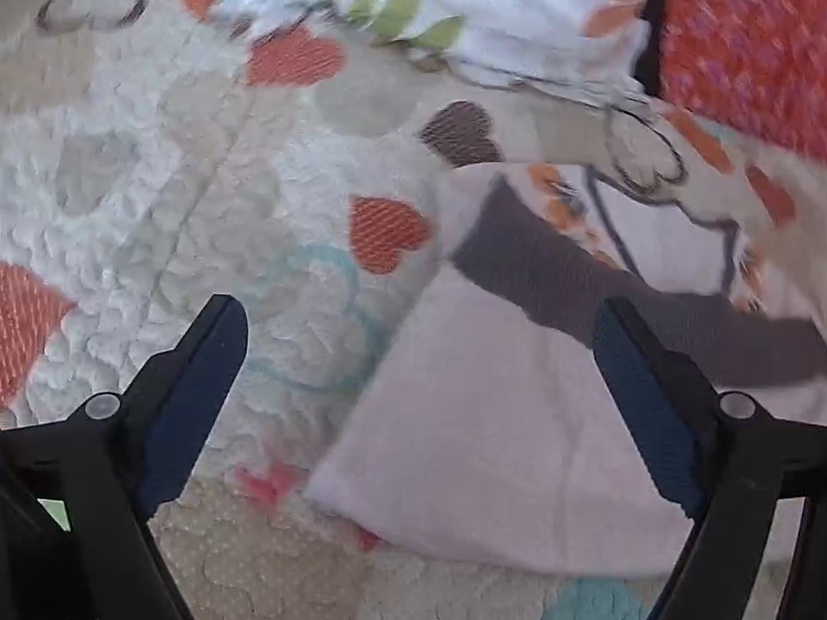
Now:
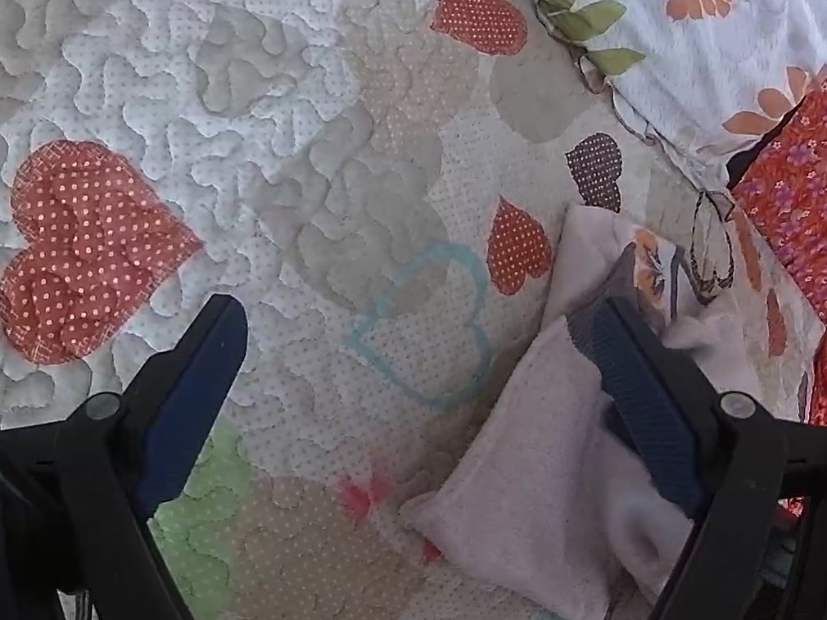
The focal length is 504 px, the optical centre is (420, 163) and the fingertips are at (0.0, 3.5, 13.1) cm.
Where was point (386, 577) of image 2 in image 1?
[322, 568]
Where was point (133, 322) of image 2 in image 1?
[35, 371]
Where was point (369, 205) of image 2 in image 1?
[216, 241]
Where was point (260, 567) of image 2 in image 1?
[180, 565]
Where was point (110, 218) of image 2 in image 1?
[14, 309]
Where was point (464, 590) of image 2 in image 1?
[433, 574]
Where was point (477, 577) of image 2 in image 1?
[436, 555]
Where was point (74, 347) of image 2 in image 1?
[3, 401]
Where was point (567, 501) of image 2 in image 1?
[525, 449]
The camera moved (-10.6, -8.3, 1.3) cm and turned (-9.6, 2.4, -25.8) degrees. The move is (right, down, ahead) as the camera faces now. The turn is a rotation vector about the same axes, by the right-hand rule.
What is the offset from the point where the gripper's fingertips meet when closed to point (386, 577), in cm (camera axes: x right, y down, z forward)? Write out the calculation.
In image 1: (322, 568)
Lens distortion: too large to triangulate
Depth: about 18.3 cm
Right of the camera: about -1.7 cm
Down from the camera: about 20.1 cm
From the fingertips = (right, down, depth) - fingertips = (-1.7, 20.1, 18.3) - (0.0, 3.5, 13.1) = (-1.7, 16.6, 5.2) cm
Between the fingers? no
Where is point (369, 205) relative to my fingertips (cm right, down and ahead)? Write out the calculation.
In image 1: (216, 241)
Lens distortion: too large to triangulate
Depth: about 26.7 cm
Right of the camera = (x - centre x) * depth / focal length = (369 - 420) * 26.7 / 504 = -2.7 cm
Down from the camera = (y - centre y) * depth / focal length = (205 - 163) * 26.7 / 504 = 2.2 cm
From the fingertips = (right, down, depth) - fingertips = (-2.7, 2.2, 26.7) - (0.0, 3.5, 13.1) = (-2.7, -1.3, 13.6) cm
Between the fingers? no
